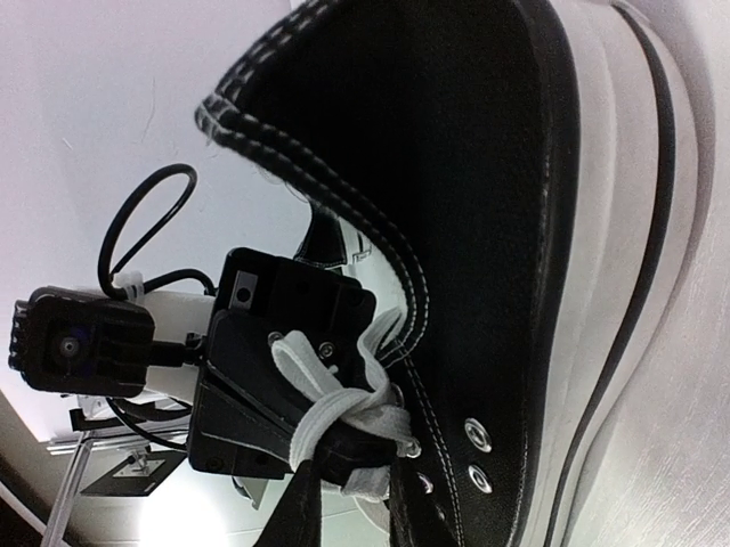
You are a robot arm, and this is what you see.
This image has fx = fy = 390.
The depth at point (172, 524) is 152.7 cm.
The depth of point (261, 211) is 68.3 cm.
From where the picture was taken, point (601, 329) is about 5.4 cm away.
Measured point to point, point (668, 378) and point (441, 178) are 6.0 cm apart.
The depth of point (372, 440) is 9.4 cm.
Point (441, 178) has a depth from the camera of 5.8 cm.
In this image, the depth of point (668, 378) is roughly 5.8 cm.
The depth of point (512, 367) is 6.2 cm.
